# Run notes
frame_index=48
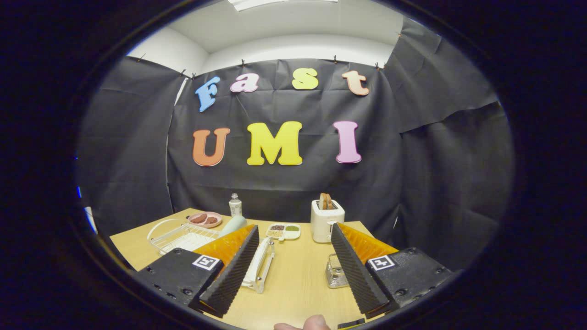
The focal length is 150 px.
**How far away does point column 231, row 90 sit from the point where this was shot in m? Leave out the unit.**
0.879

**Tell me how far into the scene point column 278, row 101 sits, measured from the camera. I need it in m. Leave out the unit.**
0.879

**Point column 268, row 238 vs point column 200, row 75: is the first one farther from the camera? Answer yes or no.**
No.

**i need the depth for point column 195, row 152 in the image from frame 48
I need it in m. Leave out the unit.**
0.875

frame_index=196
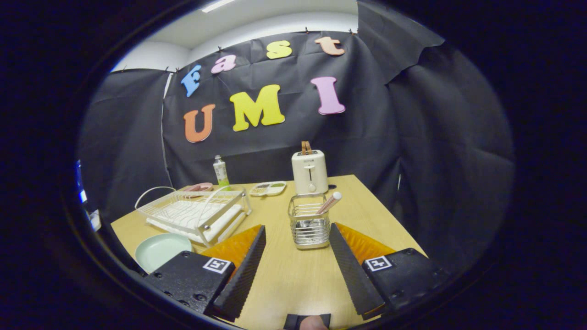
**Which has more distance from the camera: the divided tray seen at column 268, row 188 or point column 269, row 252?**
divided tray seen at column 268, row 188

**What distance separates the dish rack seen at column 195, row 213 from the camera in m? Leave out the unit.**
0.400

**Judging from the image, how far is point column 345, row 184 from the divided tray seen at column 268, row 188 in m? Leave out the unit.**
0.349

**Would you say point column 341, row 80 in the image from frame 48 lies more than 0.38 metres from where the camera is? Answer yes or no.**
Yes.

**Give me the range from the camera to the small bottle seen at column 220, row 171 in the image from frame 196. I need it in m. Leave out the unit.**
0.646

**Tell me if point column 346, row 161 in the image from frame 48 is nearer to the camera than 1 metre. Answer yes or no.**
Yes.

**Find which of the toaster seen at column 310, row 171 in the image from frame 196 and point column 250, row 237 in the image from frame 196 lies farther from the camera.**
toaster seen at column 310, row 171 in the image from frame 196

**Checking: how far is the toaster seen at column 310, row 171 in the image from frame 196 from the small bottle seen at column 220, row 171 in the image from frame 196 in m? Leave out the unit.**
0.438

